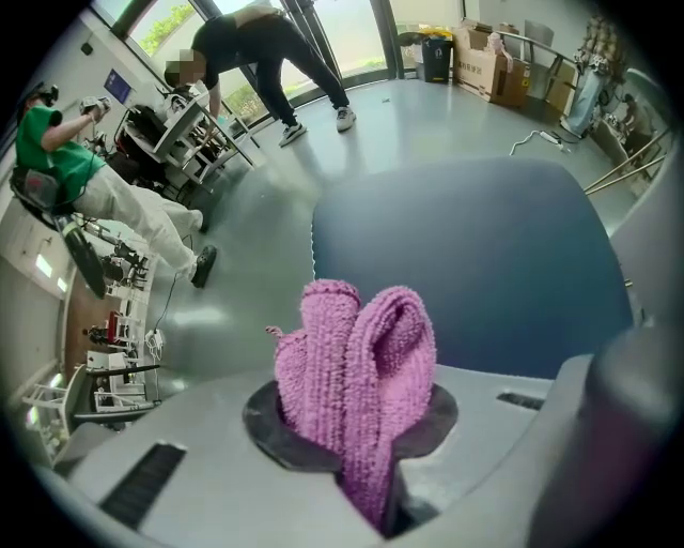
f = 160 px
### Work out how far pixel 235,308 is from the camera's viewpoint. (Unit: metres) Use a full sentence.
The distance between the lens and pixel 235,308 is 0.728 m.

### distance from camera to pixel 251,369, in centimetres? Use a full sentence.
From where the picture was taken, pixel 251,369 is about 59.9 cm away.

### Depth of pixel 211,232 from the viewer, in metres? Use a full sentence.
From where the picture was taken, pixel 211,232 is about 1.067 m away.

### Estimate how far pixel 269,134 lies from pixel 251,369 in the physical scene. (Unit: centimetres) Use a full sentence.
Pixel 251,369 and pixel 269,134 are 219.9 cm apart.

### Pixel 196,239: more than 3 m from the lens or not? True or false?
false

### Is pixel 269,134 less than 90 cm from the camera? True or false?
false

